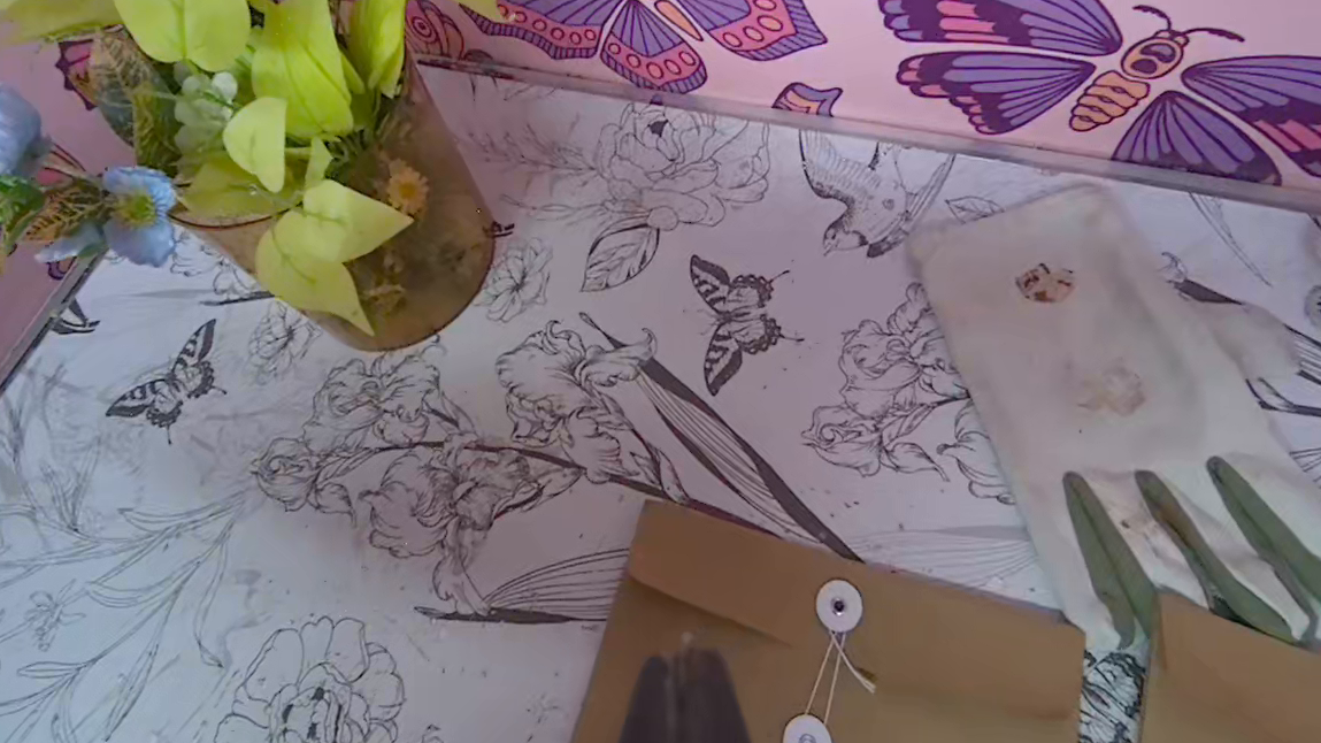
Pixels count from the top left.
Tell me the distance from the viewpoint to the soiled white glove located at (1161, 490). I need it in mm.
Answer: 415 millimetres
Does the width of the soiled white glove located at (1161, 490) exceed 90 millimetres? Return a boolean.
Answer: true
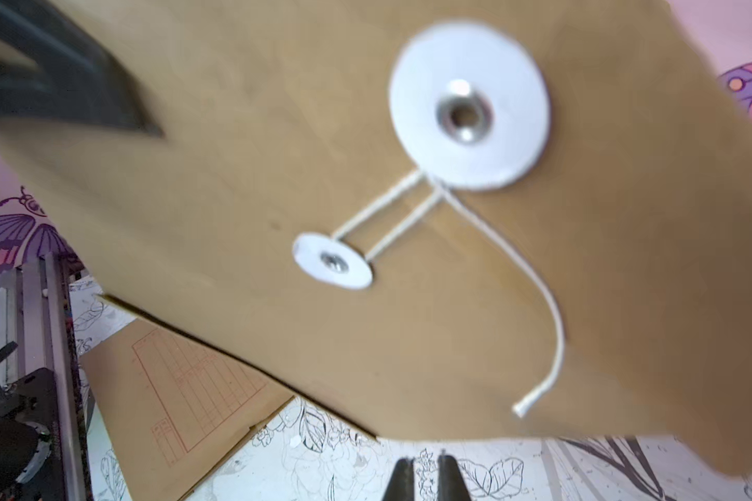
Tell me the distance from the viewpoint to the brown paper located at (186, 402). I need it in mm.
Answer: 389 millimetres
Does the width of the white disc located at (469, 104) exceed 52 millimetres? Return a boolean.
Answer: false
